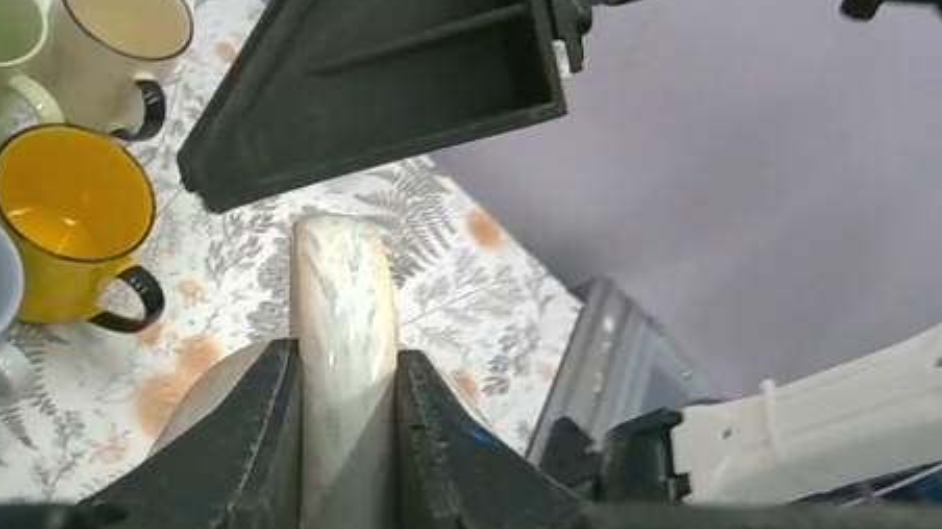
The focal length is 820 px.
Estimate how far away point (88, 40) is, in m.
0.494
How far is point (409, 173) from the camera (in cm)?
73.7
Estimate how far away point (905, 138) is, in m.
0.634
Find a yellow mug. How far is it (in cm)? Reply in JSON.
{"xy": [67, 192], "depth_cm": 48.6}
